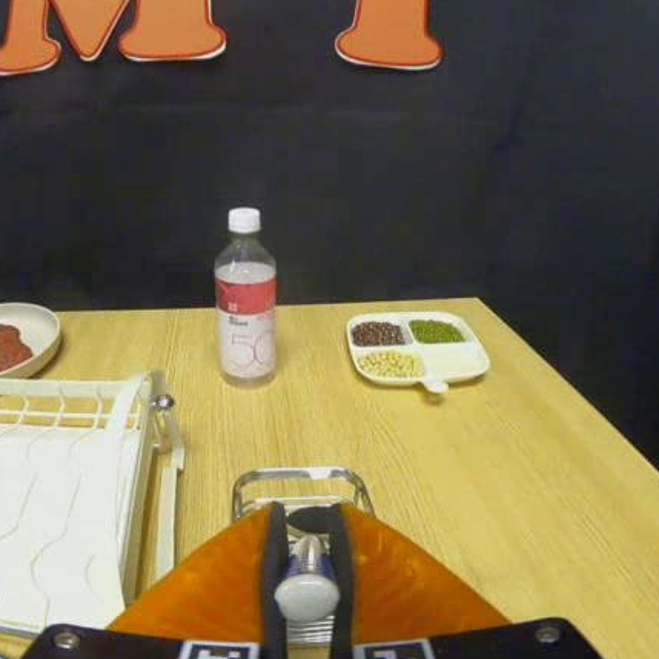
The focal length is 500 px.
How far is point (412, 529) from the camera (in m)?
0.31
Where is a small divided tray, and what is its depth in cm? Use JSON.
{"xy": [443, 363], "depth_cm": 49.9}
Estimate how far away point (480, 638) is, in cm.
6.5
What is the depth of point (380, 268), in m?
0.75
